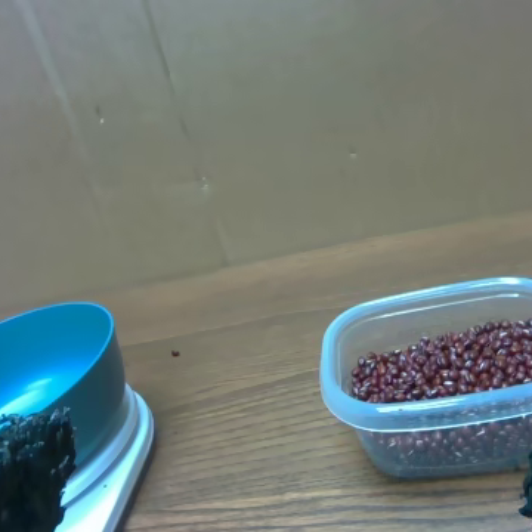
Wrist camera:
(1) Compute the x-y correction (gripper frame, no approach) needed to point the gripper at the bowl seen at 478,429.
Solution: 8.8 centimetres right, then 11.1 centimetres down
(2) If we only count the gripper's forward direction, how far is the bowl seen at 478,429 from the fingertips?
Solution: about 12.0 centimetres
